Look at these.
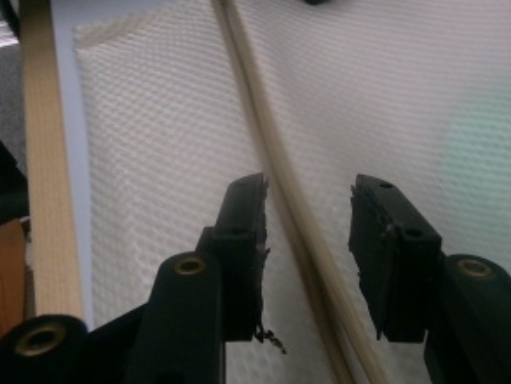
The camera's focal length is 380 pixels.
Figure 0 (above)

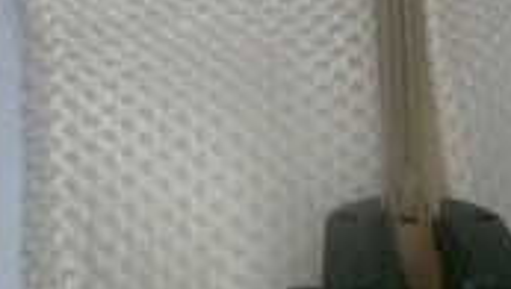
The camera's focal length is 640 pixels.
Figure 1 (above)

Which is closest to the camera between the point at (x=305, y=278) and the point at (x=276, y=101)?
The point at (x=305, y=278).
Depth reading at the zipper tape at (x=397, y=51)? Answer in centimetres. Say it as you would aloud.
Thirteen centimetres.
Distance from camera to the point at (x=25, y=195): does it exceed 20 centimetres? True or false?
False.
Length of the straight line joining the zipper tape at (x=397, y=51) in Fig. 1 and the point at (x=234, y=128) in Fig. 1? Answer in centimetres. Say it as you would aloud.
Four centimetres.
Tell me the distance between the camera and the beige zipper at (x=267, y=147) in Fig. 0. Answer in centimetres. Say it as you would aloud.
Sixteen centimetres.
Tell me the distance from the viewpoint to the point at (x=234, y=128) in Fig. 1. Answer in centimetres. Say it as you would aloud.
Thirteen centimetres.
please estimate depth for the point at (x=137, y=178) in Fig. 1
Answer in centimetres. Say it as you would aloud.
Twelve centimetres.
